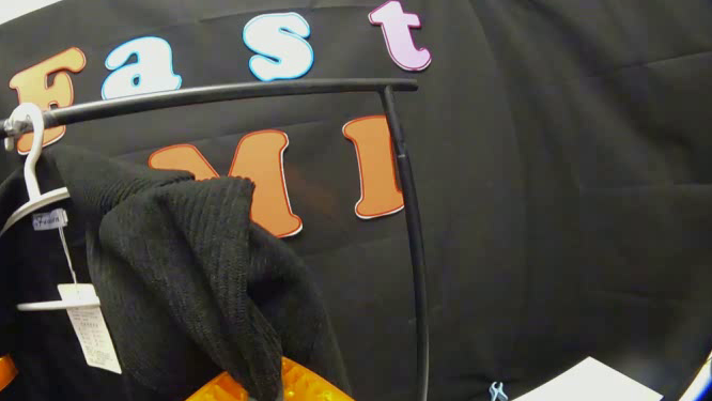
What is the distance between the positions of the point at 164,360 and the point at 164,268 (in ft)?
0.175

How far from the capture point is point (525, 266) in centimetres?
122.8

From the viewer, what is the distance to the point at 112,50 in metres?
0.726

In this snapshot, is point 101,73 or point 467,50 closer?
point 101,73

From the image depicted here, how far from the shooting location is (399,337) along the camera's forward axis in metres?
1.049

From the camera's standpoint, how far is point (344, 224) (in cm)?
95.6

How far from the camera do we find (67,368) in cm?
20.4

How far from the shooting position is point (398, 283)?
1027 millimetres

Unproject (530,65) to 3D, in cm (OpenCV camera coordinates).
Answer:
(76.0, -58.9, 115.4)

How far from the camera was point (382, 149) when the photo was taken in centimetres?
99.8

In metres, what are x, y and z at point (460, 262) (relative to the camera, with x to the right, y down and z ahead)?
(0.369, 0.234, 1.118)

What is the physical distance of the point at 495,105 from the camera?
118.2 cm

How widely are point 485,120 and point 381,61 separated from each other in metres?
0.450

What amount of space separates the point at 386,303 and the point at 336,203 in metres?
0.390

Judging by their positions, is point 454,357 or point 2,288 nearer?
point 2,288

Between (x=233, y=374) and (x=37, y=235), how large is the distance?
253 mm

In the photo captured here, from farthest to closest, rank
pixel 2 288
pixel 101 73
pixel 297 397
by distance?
pixel 101 73
pixel 2 288
pixel 297 397

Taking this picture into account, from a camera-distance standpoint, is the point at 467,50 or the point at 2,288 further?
the point at 467,50

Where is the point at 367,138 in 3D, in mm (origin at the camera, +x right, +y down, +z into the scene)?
(38, -203, 981)

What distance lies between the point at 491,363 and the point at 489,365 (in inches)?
0.53

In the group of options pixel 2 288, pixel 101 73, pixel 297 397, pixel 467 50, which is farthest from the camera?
pixel 467 50

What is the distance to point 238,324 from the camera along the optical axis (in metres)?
0.103

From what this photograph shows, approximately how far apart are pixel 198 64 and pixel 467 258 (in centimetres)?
110.6
